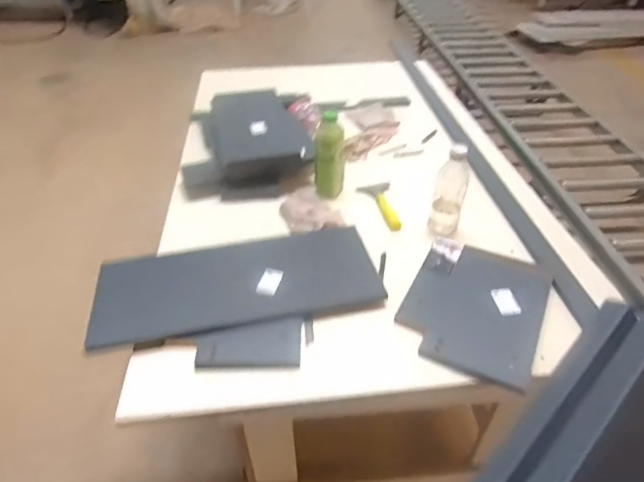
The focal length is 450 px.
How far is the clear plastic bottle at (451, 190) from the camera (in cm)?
110.3
